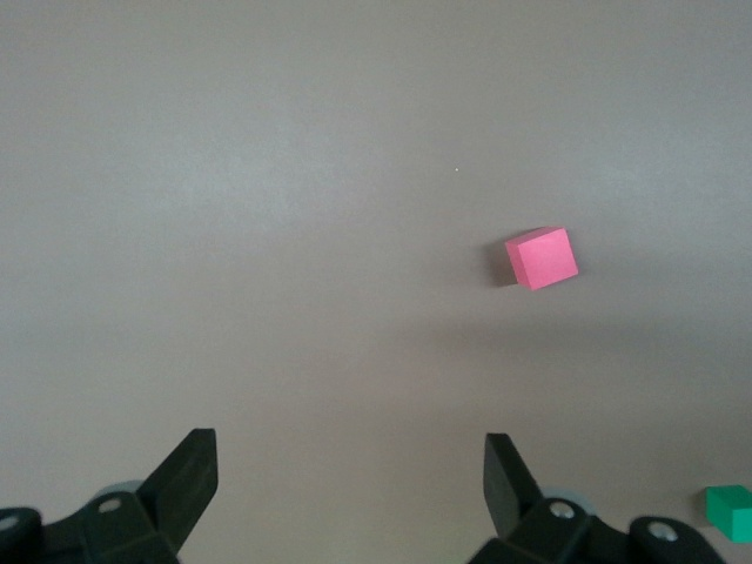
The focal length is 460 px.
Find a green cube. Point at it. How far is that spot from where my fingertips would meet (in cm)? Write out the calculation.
Where the fingertips would meet: at (351, 459), depth ≈ 16.4 cm
Green cube: at (731, 510), depth ≈ 60.6 cm
Forward = object depth − fingertip depth = 60.6 − 16.4 = 44.2 cm
Right of the fingertips ≈ 48.1 cm
Down from the fingertips ≈ 23.7 cm
Total distance = √(forward² + right² + down²) = √(44.2² + 48.1² + 23.7²) = 69.5 cm
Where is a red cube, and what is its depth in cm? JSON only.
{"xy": [543, 259], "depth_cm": 54.6}
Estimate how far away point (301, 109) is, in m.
0.58
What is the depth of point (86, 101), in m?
0.59
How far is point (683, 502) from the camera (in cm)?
65.1
